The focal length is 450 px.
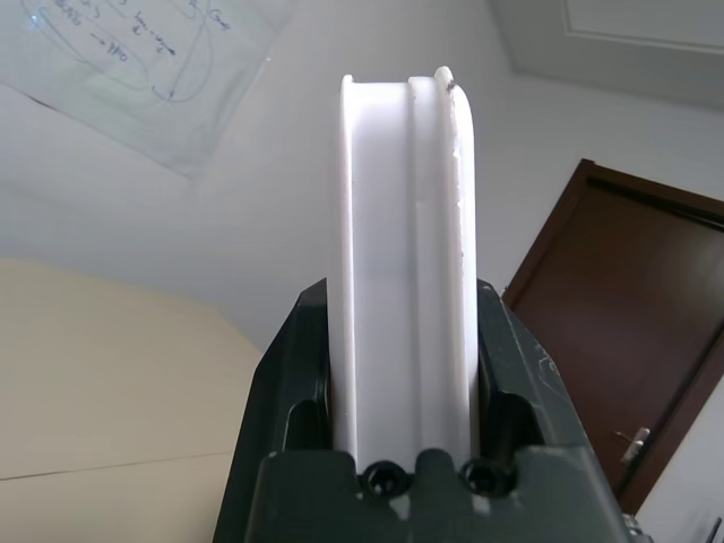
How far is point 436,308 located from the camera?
0.084 meters

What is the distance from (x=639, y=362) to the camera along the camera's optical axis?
1.833 meters

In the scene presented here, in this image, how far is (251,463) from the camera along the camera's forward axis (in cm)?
6.8

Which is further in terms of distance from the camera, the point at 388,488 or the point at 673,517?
the point at 673,517

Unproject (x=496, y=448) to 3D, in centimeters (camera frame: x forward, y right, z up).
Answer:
(8.0, 2.4, -3.2)

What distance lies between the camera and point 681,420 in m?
1.732

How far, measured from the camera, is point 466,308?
8.3 cm

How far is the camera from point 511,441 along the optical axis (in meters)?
0.077

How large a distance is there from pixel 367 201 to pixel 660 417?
2.148m

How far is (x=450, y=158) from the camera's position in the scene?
0.282ft

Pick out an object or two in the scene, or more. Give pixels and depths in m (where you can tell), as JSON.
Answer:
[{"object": "white pencil case", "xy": [407, 226], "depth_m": 0.085}, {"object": "dark door", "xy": [634, 341]}]

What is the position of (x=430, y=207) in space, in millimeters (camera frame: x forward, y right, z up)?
(85, 13, 13)

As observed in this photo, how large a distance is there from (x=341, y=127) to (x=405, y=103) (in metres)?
0.014

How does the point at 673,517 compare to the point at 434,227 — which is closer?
the point at 434,227

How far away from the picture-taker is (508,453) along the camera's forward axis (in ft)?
0.255

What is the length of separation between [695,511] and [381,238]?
7.339ft

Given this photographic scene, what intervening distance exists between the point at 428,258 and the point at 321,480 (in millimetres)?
43
